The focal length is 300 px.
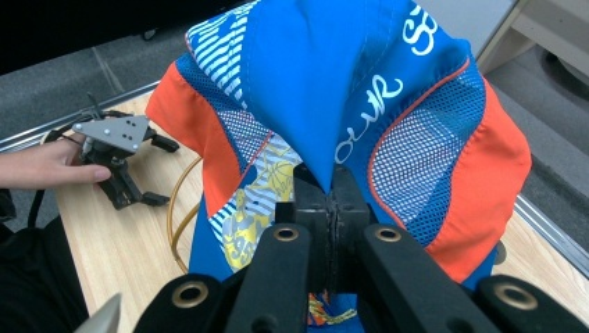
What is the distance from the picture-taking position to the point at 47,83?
4.448 feet

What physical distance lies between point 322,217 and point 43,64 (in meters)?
1.854

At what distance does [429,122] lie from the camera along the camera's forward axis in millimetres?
118

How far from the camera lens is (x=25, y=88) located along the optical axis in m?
1.336

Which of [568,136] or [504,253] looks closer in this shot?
[504,253]

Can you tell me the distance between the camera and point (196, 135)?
157mm

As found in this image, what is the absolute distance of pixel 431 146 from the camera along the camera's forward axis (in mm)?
119

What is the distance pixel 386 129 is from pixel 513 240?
0.467 meters

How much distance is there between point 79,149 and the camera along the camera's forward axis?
39.7cm

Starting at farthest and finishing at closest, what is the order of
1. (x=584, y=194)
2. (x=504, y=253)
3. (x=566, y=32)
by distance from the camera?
(x=584, y=194) > (x=566, y=32) > (x=504, y=253)

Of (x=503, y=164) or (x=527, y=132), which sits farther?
(x=527, y=132)

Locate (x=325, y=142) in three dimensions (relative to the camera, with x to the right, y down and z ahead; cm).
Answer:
(1.0, -0.8, 9.5)

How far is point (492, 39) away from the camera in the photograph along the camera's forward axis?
1.273 m

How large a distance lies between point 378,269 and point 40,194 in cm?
61.5

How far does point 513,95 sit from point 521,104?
0.212ft

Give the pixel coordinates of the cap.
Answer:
[347, 104]

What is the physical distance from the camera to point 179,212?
0.452 meters

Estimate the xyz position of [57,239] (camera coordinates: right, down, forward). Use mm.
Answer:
(-386, 120, 490)
